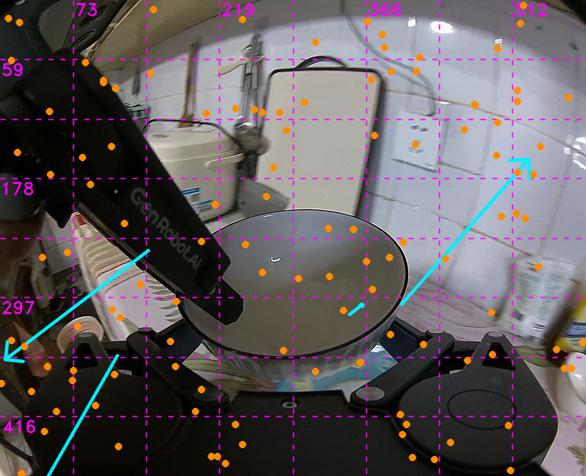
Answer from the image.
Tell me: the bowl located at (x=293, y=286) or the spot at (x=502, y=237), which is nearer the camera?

The bowl located at (x=293, y=286).

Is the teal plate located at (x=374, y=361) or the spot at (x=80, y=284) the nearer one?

The teal plate located at (x=374, y=361).

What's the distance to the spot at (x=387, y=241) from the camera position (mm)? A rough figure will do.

138 mm.

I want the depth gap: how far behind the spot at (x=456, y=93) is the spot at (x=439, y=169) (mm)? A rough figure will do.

75 mm.

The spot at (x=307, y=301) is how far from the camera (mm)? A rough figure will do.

158 mm.

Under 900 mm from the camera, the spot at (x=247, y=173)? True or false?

True.

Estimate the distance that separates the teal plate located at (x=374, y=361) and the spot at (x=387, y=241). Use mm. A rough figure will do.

197 mm.

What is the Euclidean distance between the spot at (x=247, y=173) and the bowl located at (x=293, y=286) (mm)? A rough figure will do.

540 mm.

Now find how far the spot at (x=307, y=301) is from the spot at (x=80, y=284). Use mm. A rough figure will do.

1975 mm.

